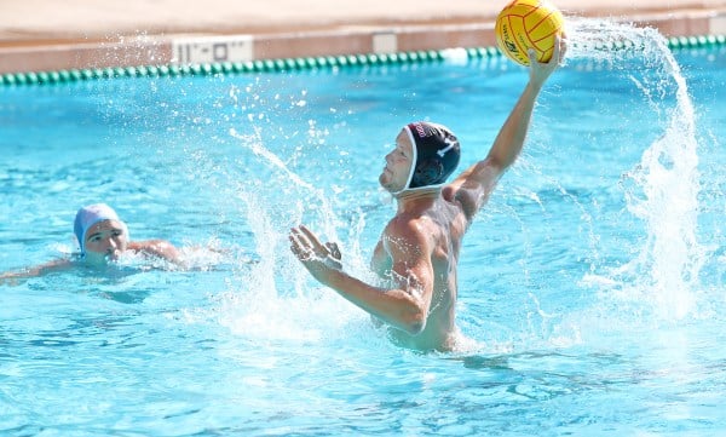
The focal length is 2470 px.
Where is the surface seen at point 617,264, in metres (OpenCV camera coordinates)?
(1.14, 0.21, 11.11)

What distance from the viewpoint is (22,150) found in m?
15.7

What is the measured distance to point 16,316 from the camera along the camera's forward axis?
32.3ft

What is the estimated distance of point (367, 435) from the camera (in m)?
7.23

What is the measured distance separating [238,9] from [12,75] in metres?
2.70

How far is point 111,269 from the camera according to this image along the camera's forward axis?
36.5 ft

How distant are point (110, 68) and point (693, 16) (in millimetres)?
5243

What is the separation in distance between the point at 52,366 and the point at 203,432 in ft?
4.59

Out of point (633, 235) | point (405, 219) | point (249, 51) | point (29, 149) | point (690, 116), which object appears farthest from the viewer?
point (249, 51)

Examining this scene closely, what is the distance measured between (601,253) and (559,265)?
0.33 metres

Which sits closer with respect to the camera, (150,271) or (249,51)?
(150,271)

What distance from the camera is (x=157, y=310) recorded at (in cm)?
1003

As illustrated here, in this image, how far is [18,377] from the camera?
8.30 metres

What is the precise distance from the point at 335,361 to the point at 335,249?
4.95ft

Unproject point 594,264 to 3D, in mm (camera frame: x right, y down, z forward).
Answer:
(1046, 208, 11156)

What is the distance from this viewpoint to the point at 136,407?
7727 mm

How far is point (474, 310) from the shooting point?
9969 millimetres

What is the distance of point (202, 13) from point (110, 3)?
3.13ft

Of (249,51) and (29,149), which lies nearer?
(29,149)

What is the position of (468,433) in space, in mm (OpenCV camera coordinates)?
(310, 631, 7246)

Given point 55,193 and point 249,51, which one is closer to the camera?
point 55,193

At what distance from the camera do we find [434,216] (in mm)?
7684

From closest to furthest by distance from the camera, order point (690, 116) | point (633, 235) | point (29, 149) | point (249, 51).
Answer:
point (690, 116), point (633, 235), point (29, 149), point (249, 51)
